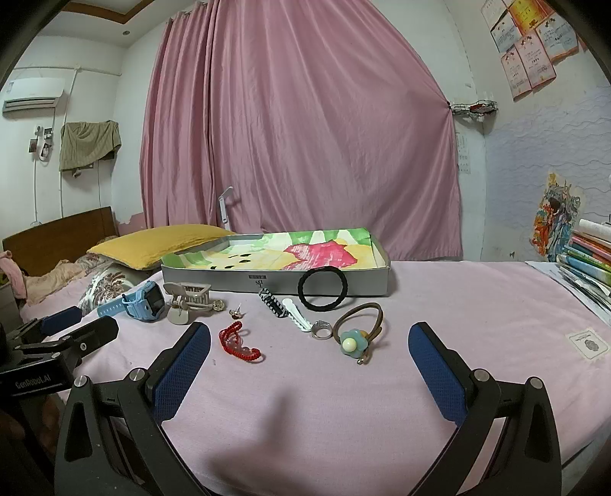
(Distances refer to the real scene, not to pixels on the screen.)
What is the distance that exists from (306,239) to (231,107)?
1.44 m

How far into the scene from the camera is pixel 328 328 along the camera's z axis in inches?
8.86

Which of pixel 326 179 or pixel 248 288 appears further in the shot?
pixel 326 179

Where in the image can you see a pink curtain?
(306, 134)

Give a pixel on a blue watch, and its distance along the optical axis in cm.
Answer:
(143,301), 22.1 cm

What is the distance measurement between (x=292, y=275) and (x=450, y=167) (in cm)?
135.9

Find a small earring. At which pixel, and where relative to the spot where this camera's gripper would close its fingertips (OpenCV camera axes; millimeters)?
(236, 314), offset (-80, 27, 120)

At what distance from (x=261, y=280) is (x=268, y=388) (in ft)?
0.52

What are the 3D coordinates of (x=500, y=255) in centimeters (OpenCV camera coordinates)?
(111.7, -1.1, 102.0)

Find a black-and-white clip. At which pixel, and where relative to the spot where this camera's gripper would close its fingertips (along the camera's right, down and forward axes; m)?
(273, 302), offset (-0.040, 0.017, 0.142)

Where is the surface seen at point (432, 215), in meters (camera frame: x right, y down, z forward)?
(0.747, -0.249, 1.245)

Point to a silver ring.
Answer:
(321, 329)

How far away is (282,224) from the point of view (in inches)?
60.09

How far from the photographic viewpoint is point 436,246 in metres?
1.30

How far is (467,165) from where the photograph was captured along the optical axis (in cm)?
113.3

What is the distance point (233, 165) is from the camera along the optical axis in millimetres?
1492

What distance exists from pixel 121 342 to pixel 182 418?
0.14 m

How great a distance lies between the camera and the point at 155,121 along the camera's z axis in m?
1.44

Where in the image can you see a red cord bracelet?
(239, 343)

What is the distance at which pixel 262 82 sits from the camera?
4.059ft

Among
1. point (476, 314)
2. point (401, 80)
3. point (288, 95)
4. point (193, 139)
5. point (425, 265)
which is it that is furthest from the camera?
point (193, 139)

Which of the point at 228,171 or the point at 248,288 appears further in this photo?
the point at 228,171

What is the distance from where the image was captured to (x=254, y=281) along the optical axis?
0.29 meters
